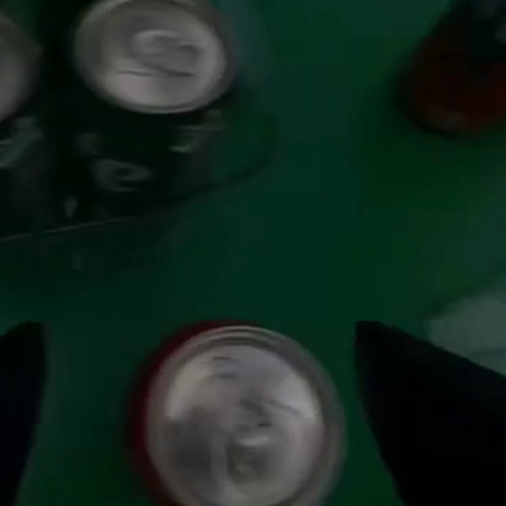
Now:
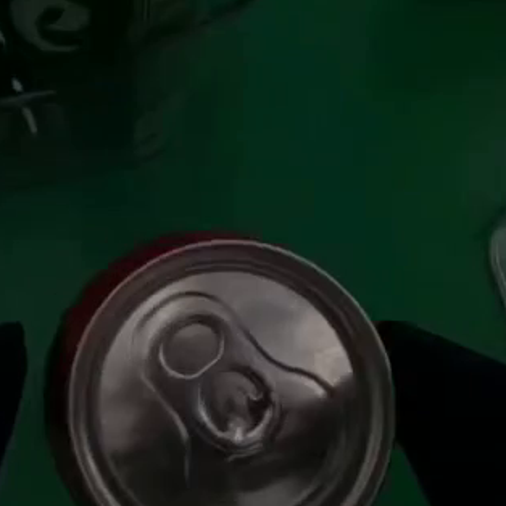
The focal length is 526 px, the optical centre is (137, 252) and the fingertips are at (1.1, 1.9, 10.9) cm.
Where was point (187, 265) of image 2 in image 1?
[214, 340]
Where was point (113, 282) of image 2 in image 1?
[166, 352]
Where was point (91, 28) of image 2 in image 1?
[150, 180]
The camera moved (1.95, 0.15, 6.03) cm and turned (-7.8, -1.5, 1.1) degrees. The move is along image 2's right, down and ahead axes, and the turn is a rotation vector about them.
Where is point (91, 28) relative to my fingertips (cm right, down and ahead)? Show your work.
In image 1: (150, 180)
Lens distortion: small
Without the rotation = (150, 180) rotated by (7.8, 1.5, -1.1) degrees = (162, 105)
Shift in y = 105 − 28 = 77 px
Pixels from centre = 105 − 252 = -147 px
Depth = (focal length × move down − pixels from centre × move ahead) ÷ shift = (526 × 0.15 − (-147) × 6.03) ÷ 77 = (78.9 − (-886.41)) ÷ 77 = 965.31 ÷ 77 = 12.5 cm
Right of the camera = (x − centre x) × depth ÷ focal length = (91 − 137) × 12.5 ÷ 526 = -1.1 cm
Down from the camera = (y − centre y) × depth ÷ focal length = (28 − 252) × 12.5 ÷ 526 = -5.3 cm
From the fingertips = (right, down, depth) − fingertips = (-1.1, -5.3, 12.5) − (1.1, 1.9, 10.9) = (-2.2, -7.2, 1.6) cm
Between the fingers? no
